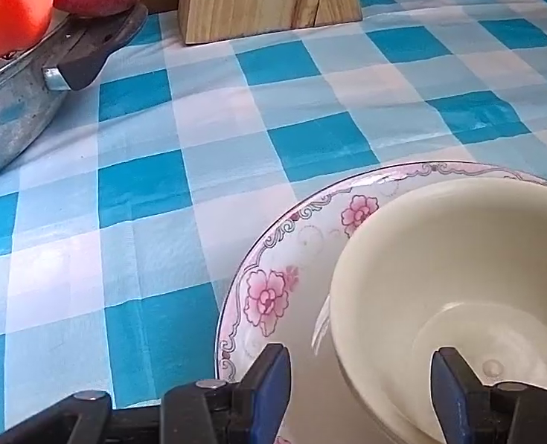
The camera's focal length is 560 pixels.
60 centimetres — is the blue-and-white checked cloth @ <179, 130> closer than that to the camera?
yes
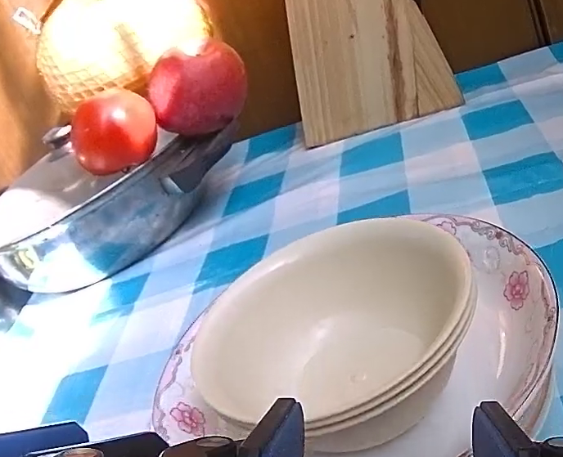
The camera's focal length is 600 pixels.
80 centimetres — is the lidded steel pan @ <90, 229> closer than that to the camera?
yes
